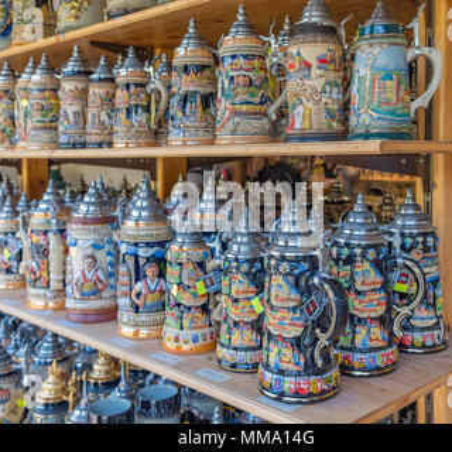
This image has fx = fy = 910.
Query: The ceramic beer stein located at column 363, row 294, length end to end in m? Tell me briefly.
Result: Around 0.25 m long.
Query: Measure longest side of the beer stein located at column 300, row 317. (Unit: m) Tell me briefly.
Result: Best guess, 0.26 m.
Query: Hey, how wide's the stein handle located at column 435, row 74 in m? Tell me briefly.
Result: Maybe 0.05 m.
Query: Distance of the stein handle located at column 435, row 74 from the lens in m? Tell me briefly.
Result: The stein handle located at column 435, row 74 sits about 1.24 m away.
